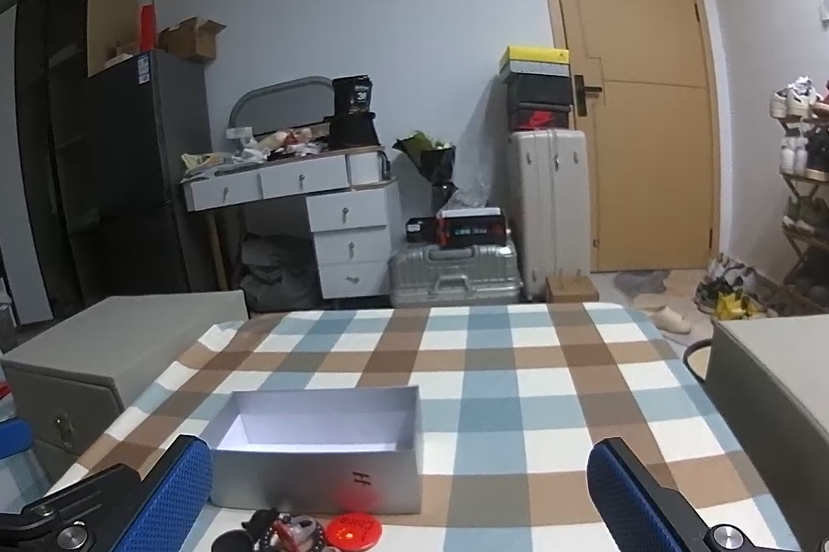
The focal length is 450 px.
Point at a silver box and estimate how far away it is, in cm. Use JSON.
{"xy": [424, 273], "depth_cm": 161.1}
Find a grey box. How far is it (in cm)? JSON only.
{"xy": [282, 434], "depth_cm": 41.6}
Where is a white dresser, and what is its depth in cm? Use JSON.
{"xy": [355, 221], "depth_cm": 182.9}
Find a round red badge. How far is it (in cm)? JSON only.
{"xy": [355, 532], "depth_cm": 30.1}
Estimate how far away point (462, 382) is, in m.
0.511
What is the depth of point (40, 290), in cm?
226.5
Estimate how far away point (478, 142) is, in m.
2.079
